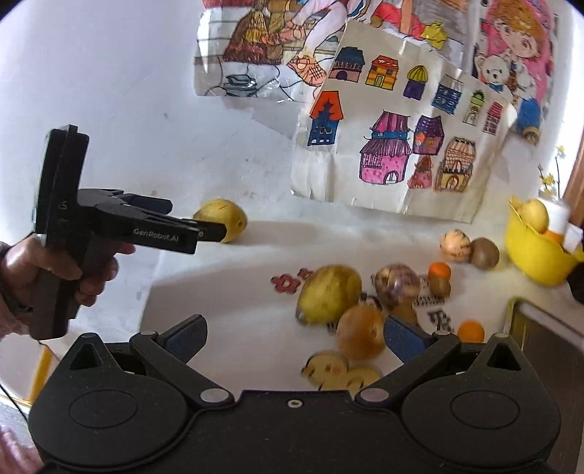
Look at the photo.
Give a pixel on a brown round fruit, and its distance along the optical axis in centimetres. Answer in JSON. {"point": [360, 331], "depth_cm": 20.9}
